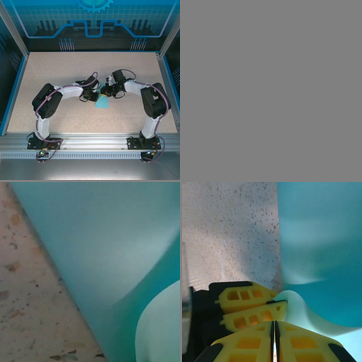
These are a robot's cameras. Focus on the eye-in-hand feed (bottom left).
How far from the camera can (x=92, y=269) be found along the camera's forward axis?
88mm

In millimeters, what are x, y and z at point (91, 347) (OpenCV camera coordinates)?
(1, 20, 92)

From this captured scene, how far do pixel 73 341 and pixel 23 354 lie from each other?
0.01 metres

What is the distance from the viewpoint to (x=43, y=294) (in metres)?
0.09

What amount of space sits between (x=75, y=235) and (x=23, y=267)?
15mm

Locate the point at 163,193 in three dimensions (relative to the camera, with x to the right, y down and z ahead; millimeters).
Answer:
(19, -20, 87)

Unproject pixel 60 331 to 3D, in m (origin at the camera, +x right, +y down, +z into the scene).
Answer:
(-0.007, 0.015, 0.090)

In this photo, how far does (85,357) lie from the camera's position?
0.302ft

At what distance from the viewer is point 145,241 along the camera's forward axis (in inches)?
3.48

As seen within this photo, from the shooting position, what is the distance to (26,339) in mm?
89

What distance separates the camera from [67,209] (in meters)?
0.09

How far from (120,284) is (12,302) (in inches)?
1.07

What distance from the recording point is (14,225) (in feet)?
0.28

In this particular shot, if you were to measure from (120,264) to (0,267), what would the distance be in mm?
30

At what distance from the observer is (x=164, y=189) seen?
8.6 cm

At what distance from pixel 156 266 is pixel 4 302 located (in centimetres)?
4.0

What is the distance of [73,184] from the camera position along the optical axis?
0.275 feet
